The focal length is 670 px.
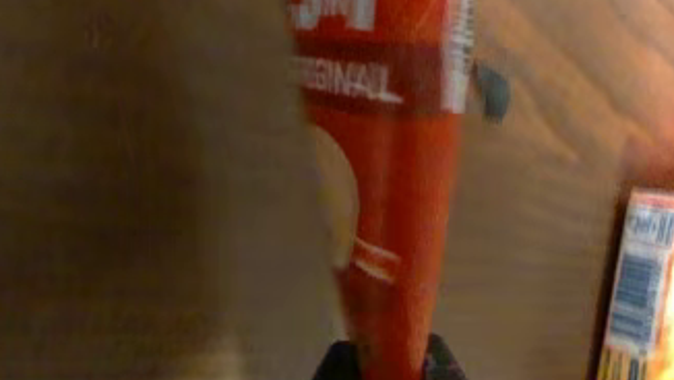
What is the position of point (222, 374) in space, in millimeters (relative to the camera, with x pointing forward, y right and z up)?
(109, -18, -29)

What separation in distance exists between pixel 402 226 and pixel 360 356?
0.053 ft

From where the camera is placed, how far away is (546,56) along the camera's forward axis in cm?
16.8

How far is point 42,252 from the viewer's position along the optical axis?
0.087 m

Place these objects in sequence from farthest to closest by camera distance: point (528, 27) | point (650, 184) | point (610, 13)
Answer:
point (650, 184) → point (610, 13) → point (528, 27)

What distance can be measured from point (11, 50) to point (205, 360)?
2.09 inches

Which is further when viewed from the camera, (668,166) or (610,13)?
(668,166)

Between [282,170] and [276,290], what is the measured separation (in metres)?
0.020

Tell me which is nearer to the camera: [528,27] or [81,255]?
[81,255]

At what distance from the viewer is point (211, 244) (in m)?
0.104

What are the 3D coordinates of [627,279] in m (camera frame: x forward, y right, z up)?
(0.205, 0.090, -0.028)

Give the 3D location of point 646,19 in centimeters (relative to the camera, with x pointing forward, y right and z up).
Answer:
(21.0, 10.1, 5.6)

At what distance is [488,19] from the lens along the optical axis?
14.8 cm

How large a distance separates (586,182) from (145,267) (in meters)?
0.139

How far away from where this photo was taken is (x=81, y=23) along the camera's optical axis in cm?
8.6

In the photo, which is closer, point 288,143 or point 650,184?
point 288,143

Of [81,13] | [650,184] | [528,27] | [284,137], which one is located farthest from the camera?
[650,184]

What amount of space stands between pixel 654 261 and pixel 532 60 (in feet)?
0.264

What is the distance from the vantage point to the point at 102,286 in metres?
0.093

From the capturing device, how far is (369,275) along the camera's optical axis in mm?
80

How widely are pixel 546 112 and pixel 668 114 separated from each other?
0.301 ft

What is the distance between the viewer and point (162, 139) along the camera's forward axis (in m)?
0.096

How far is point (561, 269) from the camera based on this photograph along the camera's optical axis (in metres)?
0.188
